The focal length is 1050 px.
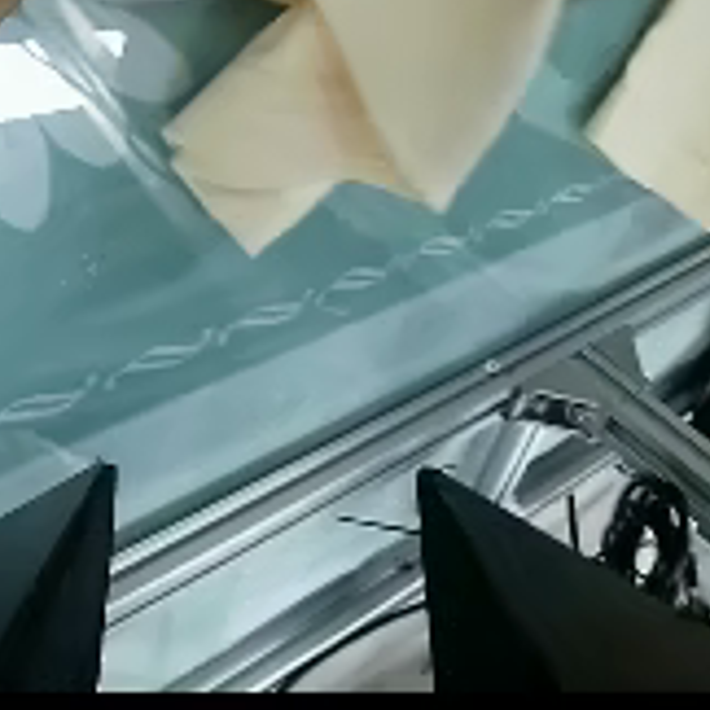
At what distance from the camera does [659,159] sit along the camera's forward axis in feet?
1.25

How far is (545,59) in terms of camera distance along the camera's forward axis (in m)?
0.30

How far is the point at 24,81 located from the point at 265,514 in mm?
193

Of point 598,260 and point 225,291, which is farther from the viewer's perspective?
point 598,260

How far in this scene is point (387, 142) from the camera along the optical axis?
0.25 meters

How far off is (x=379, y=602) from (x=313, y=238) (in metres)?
0.27

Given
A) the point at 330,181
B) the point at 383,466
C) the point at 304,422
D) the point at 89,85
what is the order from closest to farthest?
the point at 89,85 → the point at 330,181 → the point at 304,422 → the point at 383,466

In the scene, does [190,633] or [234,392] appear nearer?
[234,392]

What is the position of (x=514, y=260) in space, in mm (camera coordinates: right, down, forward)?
(55, -33, 368)

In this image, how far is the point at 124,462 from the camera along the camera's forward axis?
0.912 feet

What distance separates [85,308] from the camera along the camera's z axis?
0.23 metres

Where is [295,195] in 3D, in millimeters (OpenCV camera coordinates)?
(-14, -39, 253)

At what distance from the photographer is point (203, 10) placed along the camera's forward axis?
201mm

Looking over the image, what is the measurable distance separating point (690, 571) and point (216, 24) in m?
0.29

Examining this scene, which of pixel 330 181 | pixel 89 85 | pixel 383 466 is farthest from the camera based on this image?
pixel 383 466

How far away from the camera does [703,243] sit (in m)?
0.50

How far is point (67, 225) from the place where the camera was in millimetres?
211

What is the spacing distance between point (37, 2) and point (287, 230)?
0.331 ft

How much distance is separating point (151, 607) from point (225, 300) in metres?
0.11

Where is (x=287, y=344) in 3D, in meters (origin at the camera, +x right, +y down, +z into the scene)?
(-0.019, -0.003, 0.298)

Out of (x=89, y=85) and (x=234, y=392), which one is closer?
(x=89, y=85)

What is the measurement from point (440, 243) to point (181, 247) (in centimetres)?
10.6

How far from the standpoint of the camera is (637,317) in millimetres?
467
